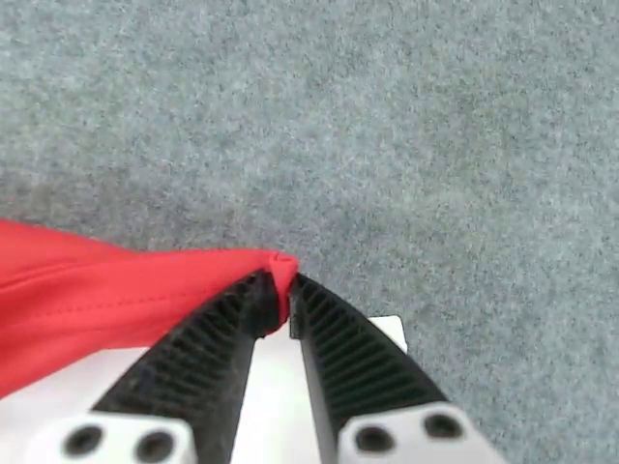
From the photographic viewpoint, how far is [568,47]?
235 mm

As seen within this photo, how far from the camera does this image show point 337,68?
0.199m

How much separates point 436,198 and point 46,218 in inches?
6.38

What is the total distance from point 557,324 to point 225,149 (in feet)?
0.586

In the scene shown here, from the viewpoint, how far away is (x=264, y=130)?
0.187 m

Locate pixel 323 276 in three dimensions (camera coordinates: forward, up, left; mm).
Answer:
(187, -21, -8)

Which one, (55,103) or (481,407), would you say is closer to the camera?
(55,103)

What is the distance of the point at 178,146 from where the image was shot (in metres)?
0.177

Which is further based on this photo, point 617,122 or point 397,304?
point 617,122

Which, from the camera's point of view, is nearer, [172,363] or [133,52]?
[172,363]

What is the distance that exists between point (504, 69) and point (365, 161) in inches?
3.64

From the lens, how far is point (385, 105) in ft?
0.666

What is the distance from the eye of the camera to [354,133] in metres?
0.197

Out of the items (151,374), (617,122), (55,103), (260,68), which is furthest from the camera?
(617,122)

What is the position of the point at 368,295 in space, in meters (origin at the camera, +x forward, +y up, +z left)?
(0.191, -0.030, -0.028)

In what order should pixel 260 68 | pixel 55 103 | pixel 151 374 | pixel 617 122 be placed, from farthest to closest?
pixel 617 122
pixel 260 68
pixel 55 103
pixel 151 374

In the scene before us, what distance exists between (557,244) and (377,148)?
0.105 metres

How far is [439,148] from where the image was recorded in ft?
0.683

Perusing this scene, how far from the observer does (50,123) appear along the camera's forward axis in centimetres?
16.6

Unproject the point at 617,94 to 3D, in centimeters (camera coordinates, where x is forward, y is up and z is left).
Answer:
(24.1, 7.3, -17.2)

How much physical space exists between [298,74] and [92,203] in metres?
0.100

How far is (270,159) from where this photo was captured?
18.6 cm

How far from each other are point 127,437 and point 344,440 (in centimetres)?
3.6
